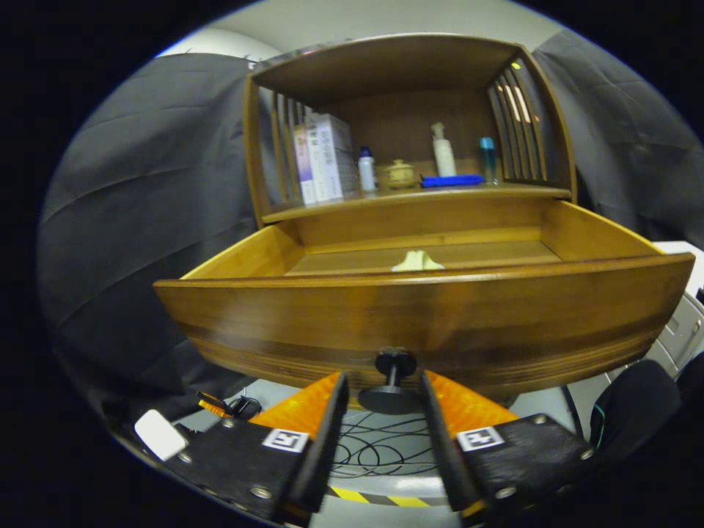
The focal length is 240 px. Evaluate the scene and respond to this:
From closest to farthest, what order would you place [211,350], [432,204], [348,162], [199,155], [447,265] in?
[211,350]
[447,265]
[432,204]
[348,162]
[199,155]

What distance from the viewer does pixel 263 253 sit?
0.393 metres

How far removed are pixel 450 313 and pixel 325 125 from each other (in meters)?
0.557

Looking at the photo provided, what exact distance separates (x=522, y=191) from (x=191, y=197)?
1.083m

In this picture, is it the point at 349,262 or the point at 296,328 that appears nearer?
the point at 296,328

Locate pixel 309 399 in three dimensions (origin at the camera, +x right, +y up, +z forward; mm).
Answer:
(-24, -77, 101)

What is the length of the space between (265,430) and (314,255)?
1.529ft

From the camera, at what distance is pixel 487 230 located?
0.397m

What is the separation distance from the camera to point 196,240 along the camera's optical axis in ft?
2.761

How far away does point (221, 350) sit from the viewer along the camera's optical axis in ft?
0.729

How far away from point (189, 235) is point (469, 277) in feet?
3.353

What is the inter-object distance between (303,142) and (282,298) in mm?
519

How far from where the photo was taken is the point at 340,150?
0.540 meters

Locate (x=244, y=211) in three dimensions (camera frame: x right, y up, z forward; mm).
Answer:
(-488, 270, 983)

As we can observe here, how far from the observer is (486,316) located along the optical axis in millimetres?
113

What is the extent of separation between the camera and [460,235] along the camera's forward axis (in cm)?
41.9

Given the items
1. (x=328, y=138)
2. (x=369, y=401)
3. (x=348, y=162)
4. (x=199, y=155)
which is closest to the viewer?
(x=369, y=401)

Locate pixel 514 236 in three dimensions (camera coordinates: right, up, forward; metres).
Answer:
(0.308, 0.065, 0.382)

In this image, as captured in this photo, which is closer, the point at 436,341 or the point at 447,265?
the point at 436,341

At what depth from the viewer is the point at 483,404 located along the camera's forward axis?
0.080 metres

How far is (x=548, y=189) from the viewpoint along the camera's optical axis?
275 millimetres

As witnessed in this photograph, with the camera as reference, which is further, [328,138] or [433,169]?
[433,169]

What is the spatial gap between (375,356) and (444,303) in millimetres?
67
